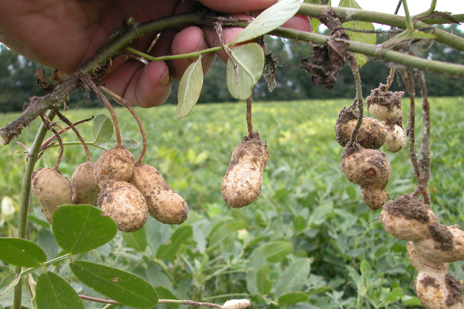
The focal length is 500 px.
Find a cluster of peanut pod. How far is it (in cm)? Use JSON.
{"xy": [112, 190], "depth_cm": 22.7}
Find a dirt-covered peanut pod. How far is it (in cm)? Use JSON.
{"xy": [245, 171], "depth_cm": 23.7}
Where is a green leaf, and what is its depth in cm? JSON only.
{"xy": [116, 284], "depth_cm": 21.9}
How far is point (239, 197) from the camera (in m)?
0.227
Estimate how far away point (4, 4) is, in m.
0.333
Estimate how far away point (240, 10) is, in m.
0.302
